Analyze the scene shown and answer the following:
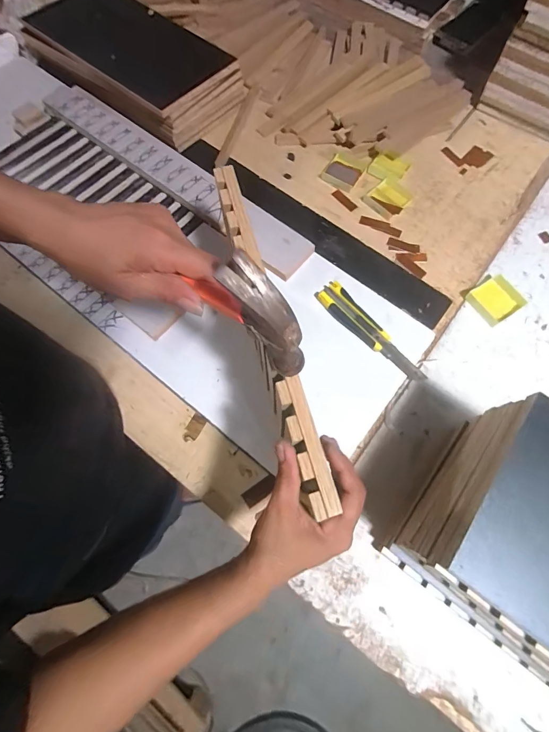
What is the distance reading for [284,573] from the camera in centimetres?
29.7

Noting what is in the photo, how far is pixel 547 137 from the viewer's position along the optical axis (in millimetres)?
635

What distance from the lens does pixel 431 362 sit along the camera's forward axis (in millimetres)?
518

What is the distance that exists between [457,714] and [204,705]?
0.913m

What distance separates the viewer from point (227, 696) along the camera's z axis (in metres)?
1.064

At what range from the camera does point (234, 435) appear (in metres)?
0.485

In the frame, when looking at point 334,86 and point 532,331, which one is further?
point 334,86

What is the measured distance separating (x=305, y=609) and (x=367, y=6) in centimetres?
155.7

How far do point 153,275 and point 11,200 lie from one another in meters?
0.113

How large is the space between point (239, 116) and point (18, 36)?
445 millimetres

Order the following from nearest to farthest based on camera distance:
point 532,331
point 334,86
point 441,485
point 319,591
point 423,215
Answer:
point 441,485, point 319,591, point 532,331, point 423,215, point 334,86

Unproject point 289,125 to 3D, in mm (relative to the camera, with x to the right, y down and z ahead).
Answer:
(30, -450, 657)

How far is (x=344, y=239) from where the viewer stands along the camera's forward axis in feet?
1.962

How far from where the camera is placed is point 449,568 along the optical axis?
0.292m

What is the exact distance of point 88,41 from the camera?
0.617 metres

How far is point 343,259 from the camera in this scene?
22.93 inches

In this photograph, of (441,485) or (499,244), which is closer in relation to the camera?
(441,485)

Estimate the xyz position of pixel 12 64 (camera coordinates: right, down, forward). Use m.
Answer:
(-0.477, -0.557, 0.683)

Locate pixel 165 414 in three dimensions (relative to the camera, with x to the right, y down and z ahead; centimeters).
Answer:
(-14.5, 6.5, 51.6)

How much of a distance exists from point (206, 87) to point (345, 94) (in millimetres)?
256

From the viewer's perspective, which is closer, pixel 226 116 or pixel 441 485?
pixel 441 485

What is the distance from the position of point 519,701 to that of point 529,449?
301 mm

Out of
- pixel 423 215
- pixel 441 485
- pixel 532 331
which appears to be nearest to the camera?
pixel 441 485
